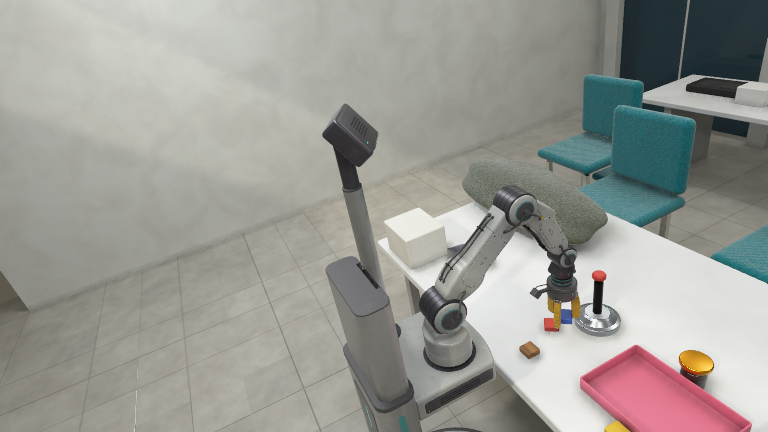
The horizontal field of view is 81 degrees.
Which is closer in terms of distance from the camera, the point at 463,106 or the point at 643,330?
the point at 643,330

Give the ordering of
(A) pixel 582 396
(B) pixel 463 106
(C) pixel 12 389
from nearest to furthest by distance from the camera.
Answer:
(A) pixel 582 396, (C) pixel 12 389, (B) pixel 463 106

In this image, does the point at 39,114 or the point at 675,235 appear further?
the point at 39,114

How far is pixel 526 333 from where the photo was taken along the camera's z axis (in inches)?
63.64

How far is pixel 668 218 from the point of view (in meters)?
2.601

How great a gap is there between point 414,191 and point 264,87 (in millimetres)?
1656

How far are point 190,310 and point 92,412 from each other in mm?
881

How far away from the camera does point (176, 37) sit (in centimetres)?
349.2

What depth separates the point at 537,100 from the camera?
5.200m

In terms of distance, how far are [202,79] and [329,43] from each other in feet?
3.662

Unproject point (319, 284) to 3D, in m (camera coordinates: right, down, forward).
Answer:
(-0.475, 0.505, 3.349)

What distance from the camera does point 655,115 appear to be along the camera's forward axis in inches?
97.14

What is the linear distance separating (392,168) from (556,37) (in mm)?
2336

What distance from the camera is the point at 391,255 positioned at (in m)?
2.213

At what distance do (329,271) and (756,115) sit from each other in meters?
3.233

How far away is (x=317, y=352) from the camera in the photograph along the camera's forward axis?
2.742 metres

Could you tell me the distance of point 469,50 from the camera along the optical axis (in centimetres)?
459.5

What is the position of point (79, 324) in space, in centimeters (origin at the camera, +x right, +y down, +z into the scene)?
(-232.3, 82.8, 346.7)

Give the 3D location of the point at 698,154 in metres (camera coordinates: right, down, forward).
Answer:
(2.683, -0.525, 3.877)

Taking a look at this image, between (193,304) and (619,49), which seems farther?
(619,49)

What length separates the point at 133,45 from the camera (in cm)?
339.6

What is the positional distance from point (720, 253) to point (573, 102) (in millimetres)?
3772

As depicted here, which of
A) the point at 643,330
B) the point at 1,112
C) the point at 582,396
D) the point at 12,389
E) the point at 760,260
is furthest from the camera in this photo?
the point at 1,112
